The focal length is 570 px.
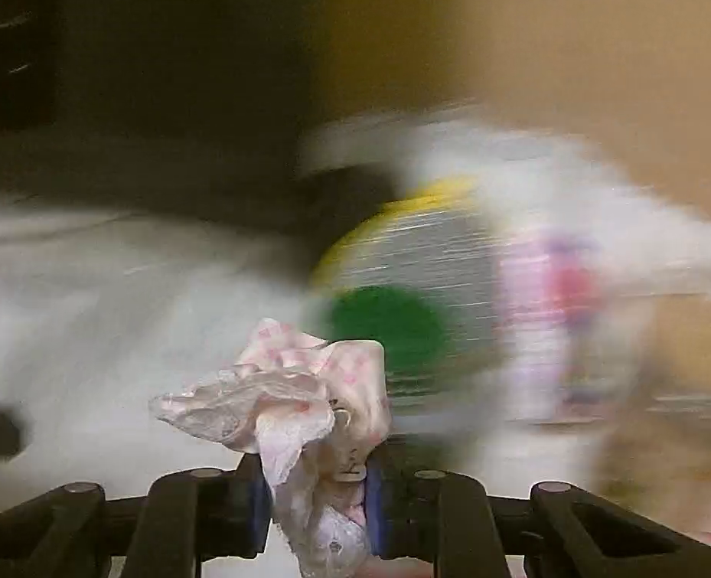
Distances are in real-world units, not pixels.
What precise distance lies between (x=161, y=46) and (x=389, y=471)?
0.902 ft

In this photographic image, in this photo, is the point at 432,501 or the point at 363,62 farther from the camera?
the point at 363,62

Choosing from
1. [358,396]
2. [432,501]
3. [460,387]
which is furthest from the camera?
[460,387]

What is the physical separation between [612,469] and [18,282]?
350mm

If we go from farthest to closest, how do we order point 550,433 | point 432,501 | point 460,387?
1. point 550,433
2. point 460,387
3. point 432,501

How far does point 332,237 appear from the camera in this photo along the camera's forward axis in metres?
0.301

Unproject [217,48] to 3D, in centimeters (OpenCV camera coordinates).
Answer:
(-7.1, -12.8, 27.9)

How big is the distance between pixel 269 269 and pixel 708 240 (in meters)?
0.288

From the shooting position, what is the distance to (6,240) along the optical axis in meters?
0.401

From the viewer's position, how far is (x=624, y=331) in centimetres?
30.2

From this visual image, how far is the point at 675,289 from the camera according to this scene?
316mm

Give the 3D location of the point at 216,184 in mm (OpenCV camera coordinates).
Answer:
(-77, -59, 309)

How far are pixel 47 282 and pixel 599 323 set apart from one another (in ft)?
1.092

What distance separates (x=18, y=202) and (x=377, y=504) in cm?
43.3

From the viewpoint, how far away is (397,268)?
0.944ft

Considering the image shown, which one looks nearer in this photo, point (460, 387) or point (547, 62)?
point (460, 387)

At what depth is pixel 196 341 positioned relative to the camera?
0.346m

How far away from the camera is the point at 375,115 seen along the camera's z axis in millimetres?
371

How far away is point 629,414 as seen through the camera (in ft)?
0.722

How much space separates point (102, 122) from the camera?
321 millimetres

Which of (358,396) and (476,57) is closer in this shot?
(358,396)

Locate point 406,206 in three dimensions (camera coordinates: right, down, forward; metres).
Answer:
(0.026, -0.042, 0.291)

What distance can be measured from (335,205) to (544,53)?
18.2 centimetres
